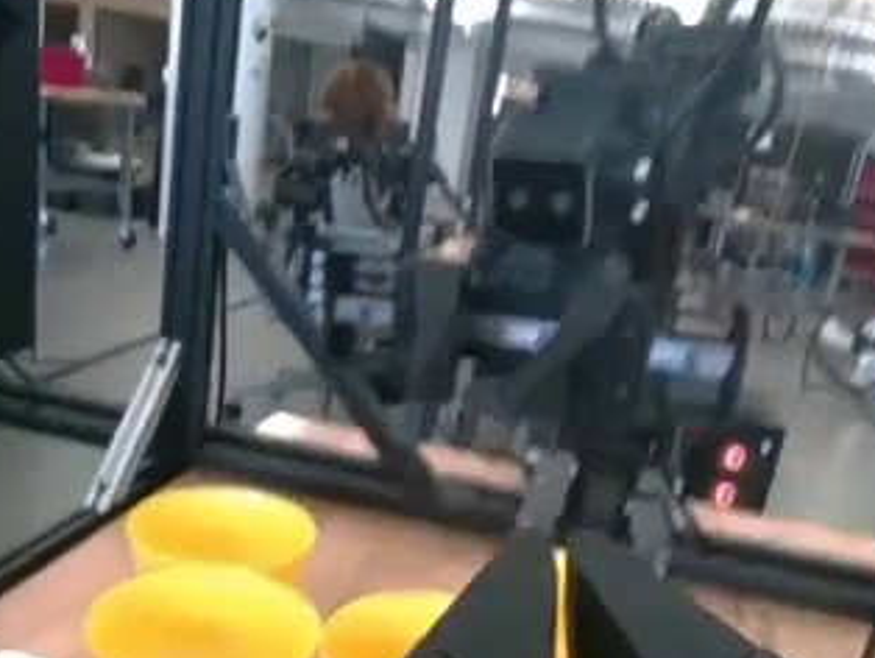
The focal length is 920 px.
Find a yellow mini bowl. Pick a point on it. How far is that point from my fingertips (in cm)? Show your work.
Where the fingertips would meet: pixel (555, 590), depth: about 10.9 cm
Yellow mini bowl: pixel (243, 525), depth: about 68.7 cm
Forward = object depth - fingertip depth = 68.7 - 10.9 = 57.8 cm
Right of the fingertips: about -17.7 cm
Down from the fingertips: about 5.0 cm
Straight-line distance = sqrt(forward^2 + right^2 + down^2) = sqrt(57.8^2 + (-17.7)^2 + 5.0^2) = 60.7 cm
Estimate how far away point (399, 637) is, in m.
0.582
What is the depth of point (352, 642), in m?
0.567
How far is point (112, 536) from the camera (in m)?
0.713
